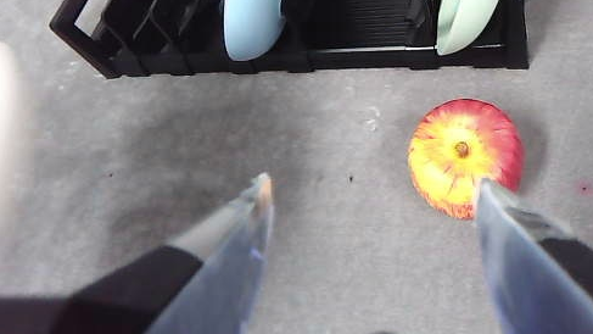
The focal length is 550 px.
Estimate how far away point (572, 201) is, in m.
0.349
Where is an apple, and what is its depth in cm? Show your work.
Position in the image: (466, 142)
Endpoints: (415, 185), (514, 125)
Apparent size = √((514 - 415)² + (185 - 125)²) = 116 px
True size ≈ 6.8 cm
Distance from the camera = focal length × true size / apparent size = 550 × 6.8 / 116 = 32.2 cm
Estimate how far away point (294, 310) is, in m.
0.360
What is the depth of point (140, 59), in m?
0.508
